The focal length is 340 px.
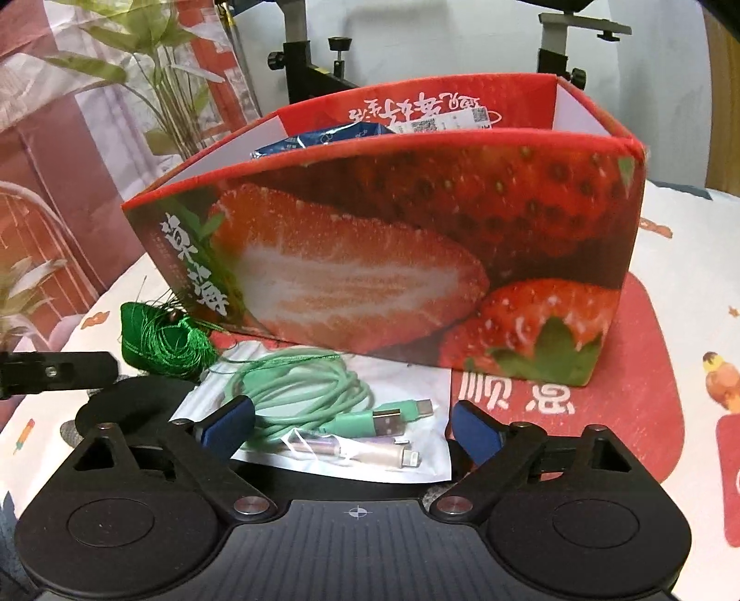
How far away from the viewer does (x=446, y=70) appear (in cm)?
76.1

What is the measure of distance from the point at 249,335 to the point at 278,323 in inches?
1.70

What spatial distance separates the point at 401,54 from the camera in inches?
30.25

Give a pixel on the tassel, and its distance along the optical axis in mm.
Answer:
(162, 342), 216 mm

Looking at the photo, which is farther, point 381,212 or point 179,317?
point 179,317

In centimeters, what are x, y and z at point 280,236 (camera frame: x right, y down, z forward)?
(-3.6, -4.2, 16.1)

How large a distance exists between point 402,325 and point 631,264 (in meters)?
0.195

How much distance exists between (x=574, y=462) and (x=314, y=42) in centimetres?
119.6

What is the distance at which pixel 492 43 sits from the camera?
2.123 ft

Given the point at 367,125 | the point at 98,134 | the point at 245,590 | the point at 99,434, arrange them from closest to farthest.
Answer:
1. the point at 245,590
2. the point at 99,434
3. the point at 367,125
4. the point at 98,134

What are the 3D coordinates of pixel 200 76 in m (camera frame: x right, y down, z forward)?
(-0.303, -0.483, 0.498)

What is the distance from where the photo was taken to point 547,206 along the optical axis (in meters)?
0.098

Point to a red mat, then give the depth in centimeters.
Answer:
[648,393], 13.3 centimeters

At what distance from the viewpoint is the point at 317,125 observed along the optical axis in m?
0.328

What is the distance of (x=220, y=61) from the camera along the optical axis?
529mm

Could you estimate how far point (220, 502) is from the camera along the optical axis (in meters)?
0.055

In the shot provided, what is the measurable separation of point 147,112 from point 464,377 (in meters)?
0.621

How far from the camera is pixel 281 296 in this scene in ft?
0.650

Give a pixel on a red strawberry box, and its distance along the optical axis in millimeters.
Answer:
(393, 259), 145 millimeters

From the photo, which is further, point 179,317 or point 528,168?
point 179,317

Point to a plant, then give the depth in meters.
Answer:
(153, 93), 0.423 meters
